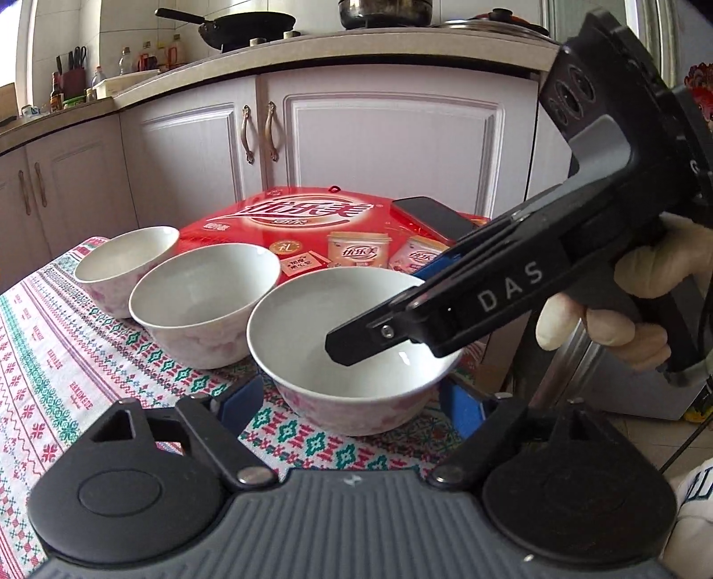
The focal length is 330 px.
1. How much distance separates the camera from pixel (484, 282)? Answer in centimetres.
It's 8.6 cm away.
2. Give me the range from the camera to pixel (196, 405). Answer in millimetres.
It's about 91 mm away.
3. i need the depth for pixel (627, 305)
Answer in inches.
About 4.4 in.
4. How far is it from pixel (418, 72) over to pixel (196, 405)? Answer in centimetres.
That's roughly 62.4 cm.
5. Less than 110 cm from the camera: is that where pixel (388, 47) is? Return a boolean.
true
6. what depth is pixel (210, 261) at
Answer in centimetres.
Pixel (210, 261) sits about 24.2 cm away.
